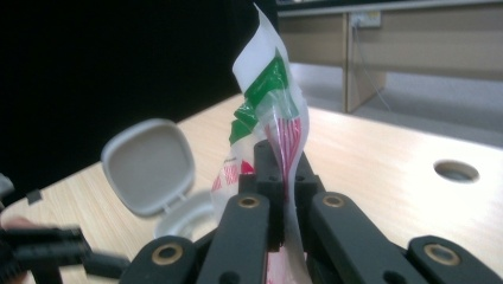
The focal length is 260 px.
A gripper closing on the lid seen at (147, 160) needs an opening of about 0.07 metres.
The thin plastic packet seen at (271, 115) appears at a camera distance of 0.10 metres.
